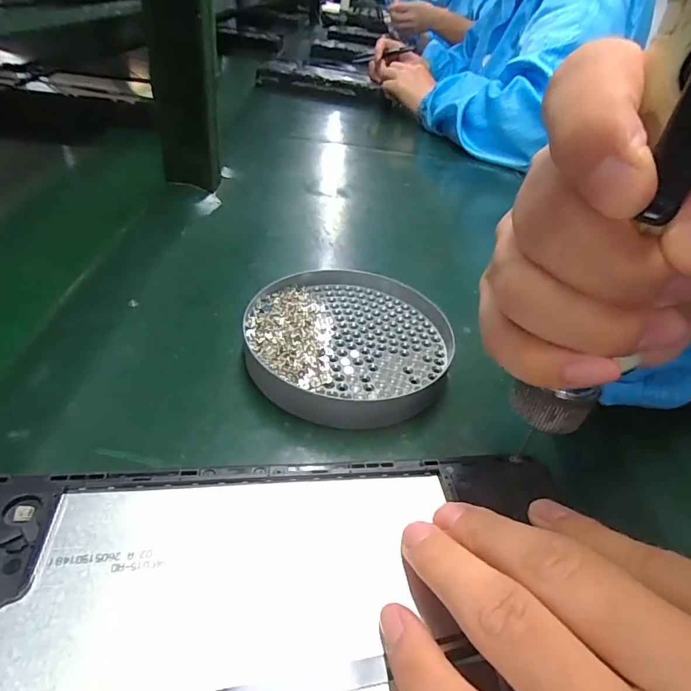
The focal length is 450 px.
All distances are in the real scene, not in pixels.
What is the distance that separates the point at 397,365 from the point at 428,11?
58.23 inches

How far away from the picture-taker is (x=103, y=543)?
0.448ft

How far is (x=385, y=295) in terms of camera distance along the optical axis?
0.944 feet

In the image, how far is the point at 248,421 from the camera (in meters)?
0.21

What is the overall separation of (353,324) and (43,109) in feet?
1.63

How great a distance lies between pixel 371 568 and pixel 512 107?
0.59 m

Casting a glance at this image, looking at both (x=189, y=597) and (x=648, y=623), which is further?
(x=189, y=597)

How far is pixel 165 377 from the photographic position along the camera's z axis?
0.746 feet

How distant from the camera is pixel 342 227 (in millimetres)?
384

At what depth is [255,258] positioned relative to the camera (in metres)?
0.33

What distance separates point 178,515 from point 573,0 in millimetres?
713

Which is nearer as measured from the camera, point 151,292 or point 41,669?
point 41,669

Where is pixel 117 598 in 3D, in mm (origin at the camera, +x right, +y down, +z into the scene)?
(-65, 72, 127)

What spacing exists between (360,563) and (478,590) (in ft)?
0.15

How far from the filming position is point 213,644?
0.12 m

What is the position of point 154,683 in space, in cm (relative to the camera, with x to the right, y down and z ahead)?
(-4.8, 8.5, 11.3)

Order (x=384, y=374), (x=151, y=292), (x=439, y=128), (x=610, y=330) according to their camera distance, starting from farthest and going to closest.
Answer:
(x=439, y=128)
(x=151, y=292)
(x=384, y=374)
(x=610, y=330)

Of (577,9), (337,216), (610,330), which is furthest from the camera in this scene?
(577,9)

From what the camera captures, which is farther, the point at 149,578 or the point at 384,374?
the point at 384,374

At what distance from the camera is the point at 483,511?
14.5 cm

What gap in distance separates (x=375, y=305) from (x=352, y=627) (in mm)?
184

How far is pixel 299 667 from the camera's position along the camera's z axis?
0.12m

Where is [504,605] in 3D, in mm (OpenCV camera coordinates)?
(38, 62, 108)
